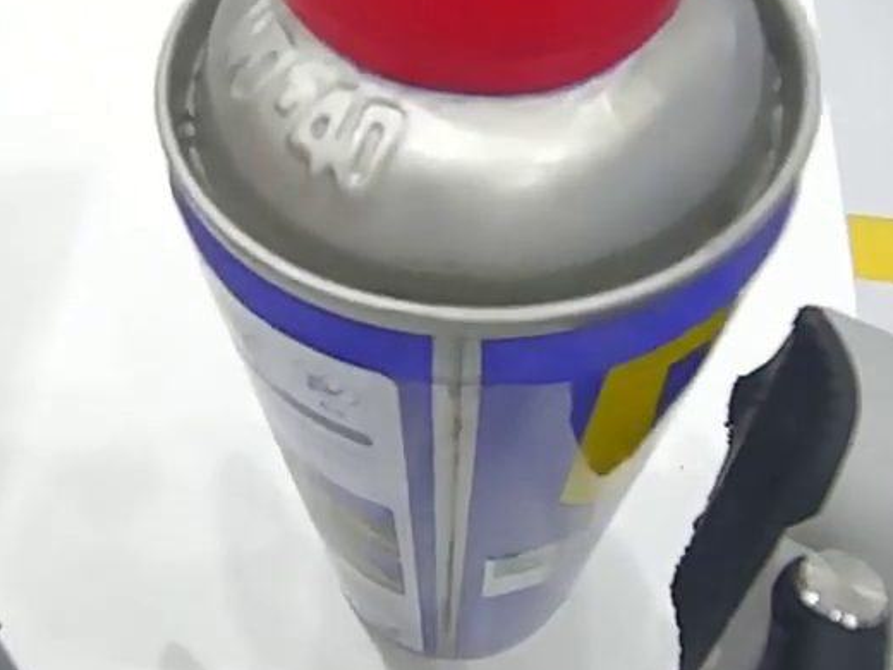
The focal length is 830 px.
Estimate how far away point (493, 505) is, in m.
0.097
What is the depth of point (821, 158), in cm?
26.3
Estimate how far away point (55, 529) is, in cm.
22.6
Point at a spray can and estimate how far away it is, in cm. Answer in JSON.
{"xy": [488, 119], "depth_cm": 6.3}
